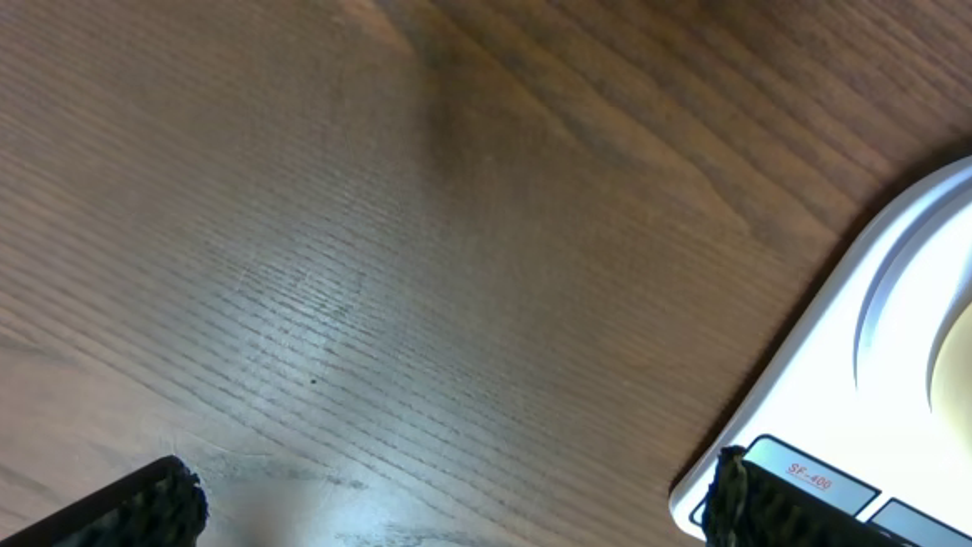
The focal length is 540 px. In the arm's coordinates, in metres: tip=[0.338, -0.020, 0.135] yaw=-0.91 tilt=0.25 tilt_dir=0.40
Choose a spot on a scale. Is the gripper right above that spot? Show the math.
Scale: at (836, 424)
Spot straight below the gripper: (432, 307)
Gap right in the picture: about 0.172 m
Gap up in the picture: about -0.046 m
Picture right, in the arm's axes = (cos(yaw), sin(yaw)) = (cos(-0.91), sin(-0.91)) = (0.614, -0.790)
Picture up, in the arm's axes = (-sin(yaw), cos(yaw)) = (0.790, 0.614)
Move = gap right * picture right + gap up * picture up = 0.172 * (0.614, -0.790) + (-0.046) * (0.790, 0.614) = (0.069, -0.164) m
Target = tip + move = (0.338, -0.020) + (0.069, -0.164) = (0.407, -0.184) m
Length of the move = sqrt(0.069^2 + (-0.164)^2) = 0.178 m
Lined up (within 0.02 m)? 0.178 >= 0.02, so no
